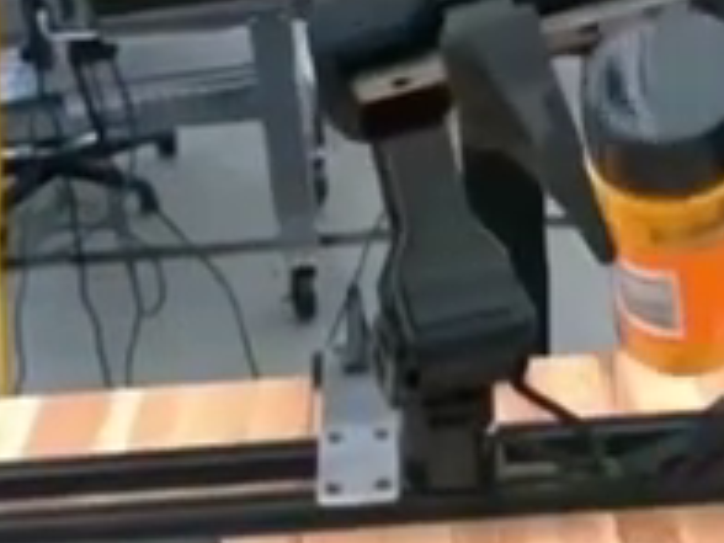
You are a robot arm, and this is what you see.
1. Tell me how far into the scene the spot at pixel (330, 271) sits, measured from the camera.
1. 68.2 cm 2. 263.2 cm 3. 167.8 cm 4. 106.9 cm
2
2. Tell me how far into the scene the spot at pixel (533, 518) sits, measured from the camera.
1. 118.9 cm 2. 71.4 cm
2
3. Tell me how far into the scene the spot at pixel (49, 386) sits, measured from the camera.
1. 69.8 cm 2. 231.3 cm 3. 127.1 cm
2
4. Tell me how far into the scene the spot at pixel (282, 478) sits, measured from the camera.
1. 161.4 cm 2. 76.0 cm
2
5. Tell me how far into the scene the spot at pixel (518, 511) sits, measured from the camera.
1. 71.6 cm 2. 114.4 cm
1
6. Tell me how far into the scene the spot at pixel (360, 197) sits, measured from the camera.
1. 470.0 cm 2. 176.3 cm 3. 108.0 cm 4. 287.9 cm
4
